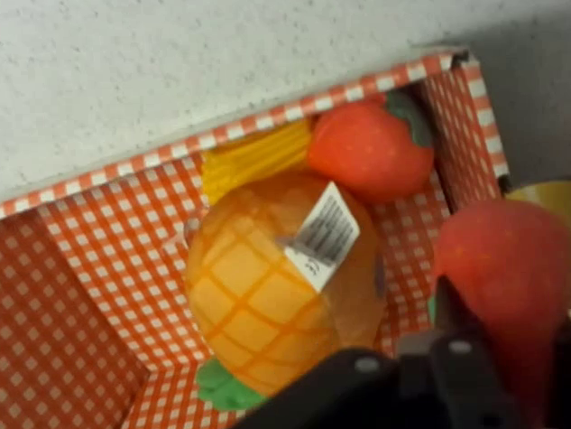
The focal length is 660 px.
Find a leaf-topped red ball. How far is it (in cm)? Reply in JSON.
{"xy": [372, 149], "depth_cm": 26.9}
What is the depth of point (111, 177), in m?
0.233
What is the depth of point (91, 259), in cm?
36.5
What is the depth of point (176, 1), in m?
0.300
